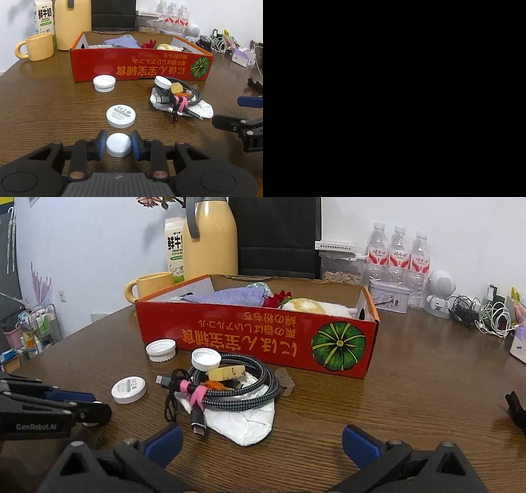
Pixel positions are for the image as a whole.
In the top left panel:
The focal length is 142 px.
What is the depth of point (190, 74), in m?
0.301
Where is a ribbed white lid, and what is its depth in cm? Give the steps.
Location: (104, 83)
Opposite edges: (93, 83), (115, 83)
Span in the image = 115 − 93 = 22 px
Physical span ≈ 3.9 cm
Depth = focal length × physical span / span in the image = 142 × 3.9 / 22 = 25.2 cm
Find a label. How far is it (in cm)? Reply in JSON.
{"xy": [121, 116], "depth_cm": 19.3}
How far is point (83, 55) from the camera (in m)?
0.246
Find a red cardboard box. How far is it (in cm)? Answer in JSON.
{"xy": [139, 67], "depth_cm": 27.6}
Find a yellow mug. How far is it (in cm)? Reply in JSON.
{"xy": [37, 49], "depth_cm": 37.4}
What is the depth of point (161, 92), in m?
0.221
